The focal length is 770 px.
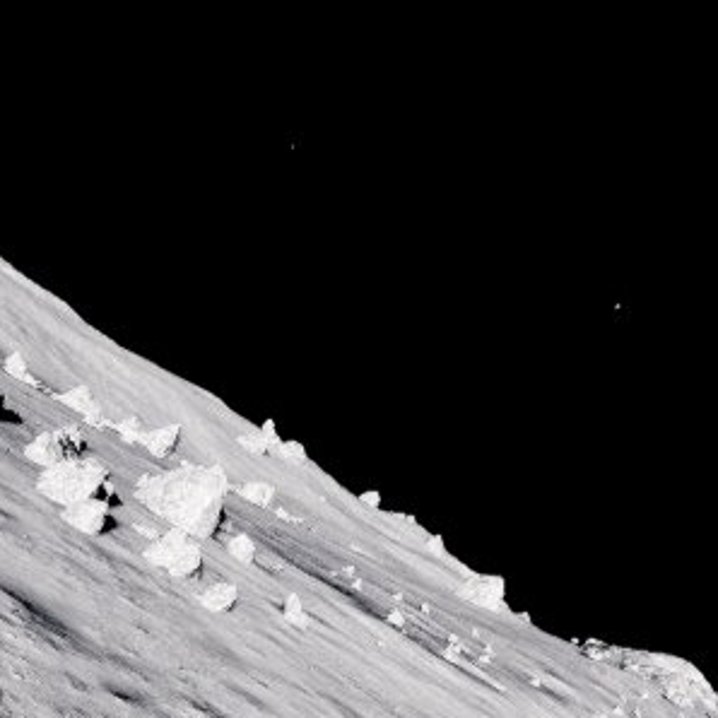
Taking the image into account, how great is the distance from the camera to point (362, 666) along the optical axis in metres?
12.7

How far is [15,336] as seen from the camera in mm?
70290

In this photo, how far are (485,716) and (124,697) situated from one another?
9610mm

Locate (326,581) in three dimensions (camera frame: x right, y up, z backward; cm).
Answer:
(-62, -540, -1850)

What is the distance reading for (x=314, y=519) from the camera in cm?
8102

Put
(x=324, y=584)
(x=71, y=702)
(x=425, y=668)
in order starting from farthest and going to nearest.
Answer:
(x=324, y=584) > (x=425, y=668) > (x=71, y=702)

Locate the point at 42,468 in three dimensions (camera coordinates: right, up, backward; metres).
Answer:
(-4.90, -1.88, -13.68)

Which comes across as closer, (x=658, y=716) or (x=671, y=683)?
(x=658, y=716)

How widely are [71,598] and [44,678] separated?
7.18 ft

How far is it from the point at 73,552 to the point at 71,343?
252 ft

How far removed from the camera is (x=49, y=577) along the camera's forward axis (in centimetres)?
881

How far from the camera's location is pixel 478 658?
780 inches

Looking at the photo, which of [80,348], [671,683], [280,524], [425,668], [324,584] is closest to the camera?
[425,668]

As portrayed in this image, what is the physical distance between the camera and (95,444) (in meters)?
20.2

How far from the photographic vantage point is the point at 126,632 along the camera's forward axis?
27.6 feet

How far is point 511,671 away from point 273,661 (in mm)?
13070

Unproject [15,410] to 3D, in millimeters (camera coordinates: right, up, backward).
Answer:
(-7021, -1262, -18307)

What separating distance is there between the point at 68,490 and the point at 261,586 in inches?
150

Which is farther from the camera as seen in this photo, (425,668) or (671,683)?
(671,683)

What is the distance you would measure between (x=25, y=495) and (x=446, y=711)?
739 cm

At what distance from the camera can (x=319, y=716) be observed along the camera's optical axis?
9.11 meters

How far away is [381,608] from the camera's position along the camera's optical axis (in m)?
19.3
